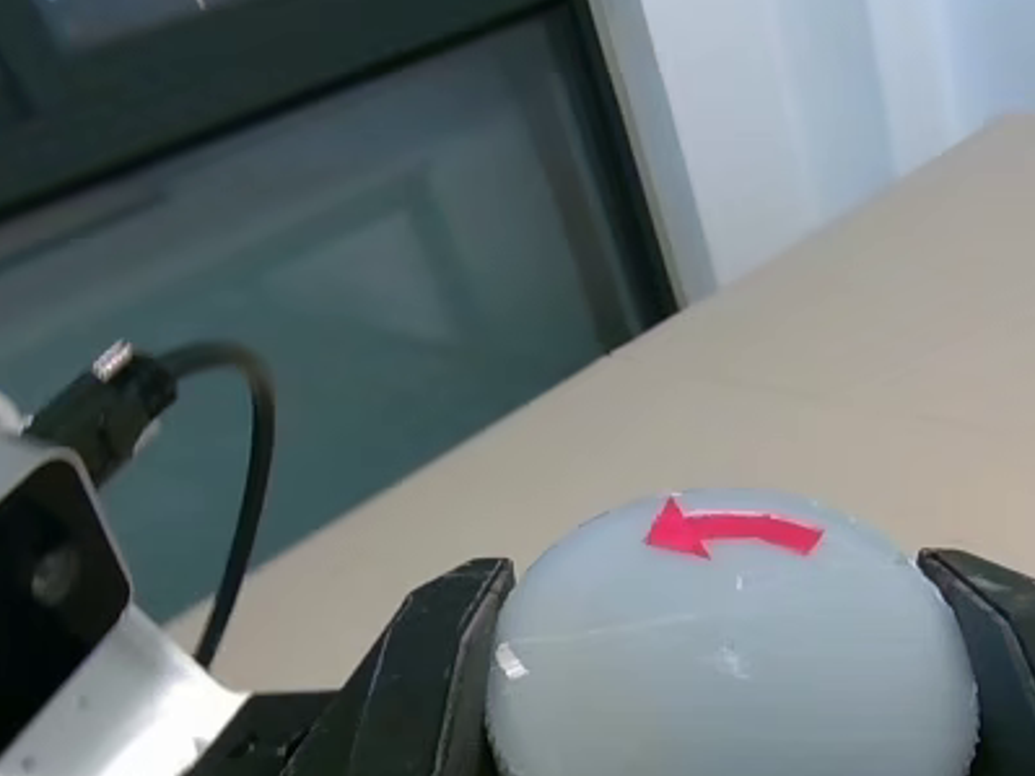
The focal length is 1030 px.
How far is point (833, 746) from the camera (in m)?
0.099
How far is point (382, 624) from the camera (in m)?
0.635
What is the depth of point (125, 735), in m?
0.192
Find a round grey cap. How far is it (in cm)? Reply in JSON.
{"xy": [730, 702], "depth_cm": 10.1}
